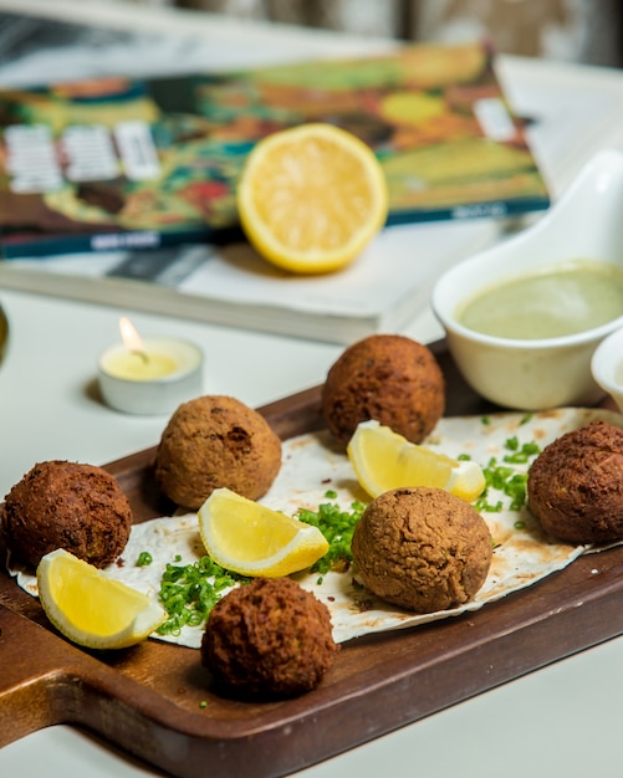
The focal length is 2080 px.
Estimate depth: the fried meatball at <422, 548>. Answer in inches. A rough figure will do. 25
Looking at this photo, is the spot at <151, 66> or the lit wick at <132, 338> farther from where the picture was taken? spot at <151, 66>
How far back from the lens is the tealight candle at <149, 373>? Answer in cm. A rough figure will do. 80
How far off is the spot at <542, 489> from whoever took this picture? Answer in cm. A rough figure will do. 68
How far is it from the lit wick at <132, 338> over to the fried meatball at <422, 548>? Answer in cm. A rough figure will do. 19
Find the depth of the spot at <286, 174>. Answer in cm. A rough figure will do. 88
